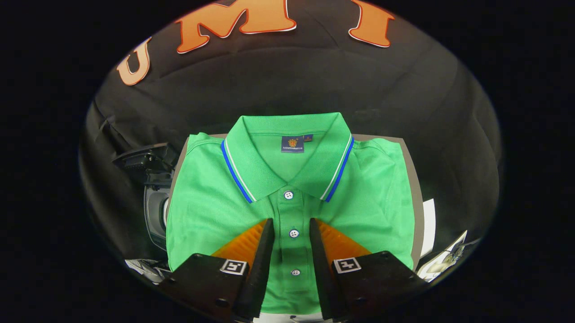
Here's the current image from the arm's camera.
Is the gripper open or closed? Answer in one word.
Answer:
Open
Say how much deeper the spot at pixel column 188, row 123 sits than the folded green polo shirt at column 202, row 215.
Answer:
That's about 43.4 cm.
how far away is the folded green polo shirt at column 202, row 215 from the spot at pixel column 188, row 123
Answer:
68.1 cm or so.
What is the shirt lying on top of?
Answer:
a flat grey-brown board
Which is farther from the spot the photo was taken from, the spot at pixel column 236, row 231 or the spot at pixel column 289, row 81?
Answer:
The spot at pixel column 289, row 81 sits farther back.
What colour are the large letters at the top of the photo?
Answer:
The large letters are orange.
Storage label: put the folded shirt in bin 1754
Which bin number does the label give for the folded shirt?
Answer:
bin 1754
